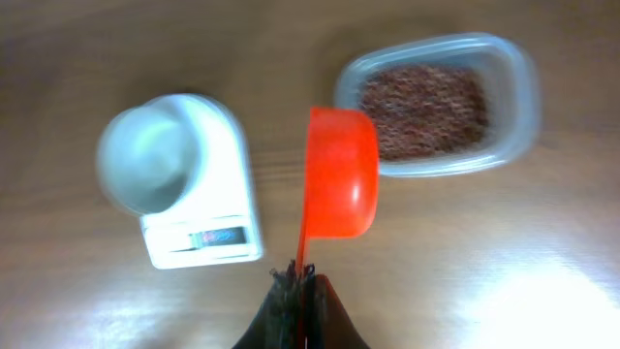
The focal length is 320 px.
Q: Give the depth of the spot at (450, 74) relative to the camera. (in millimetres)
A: 315 millimetres.
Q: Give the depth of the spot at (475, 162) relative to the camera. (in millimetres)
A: 297 millimetres.
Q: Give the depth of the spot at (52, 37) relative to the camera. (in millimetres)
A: 486 millimetres.
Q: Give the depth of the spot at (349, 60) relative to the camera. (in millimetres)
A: 381 millimetres.
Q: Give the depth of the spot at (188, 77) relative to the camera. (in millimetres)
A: 431 millimetres.
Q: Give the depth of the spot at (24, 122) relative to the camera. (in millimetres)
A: 505 millimetres.
